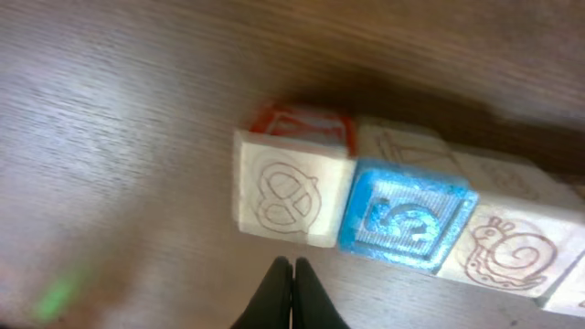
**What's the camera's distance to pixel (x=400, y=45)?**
Approx. 9.0 cm

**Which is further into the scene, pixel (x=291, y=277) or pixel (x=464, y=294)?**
Pixel (x=464, y=294)

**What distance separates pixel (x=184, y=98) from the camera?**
Approx. 10.9 cm

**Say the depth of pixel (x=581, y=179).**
Approx. 10.3 cm

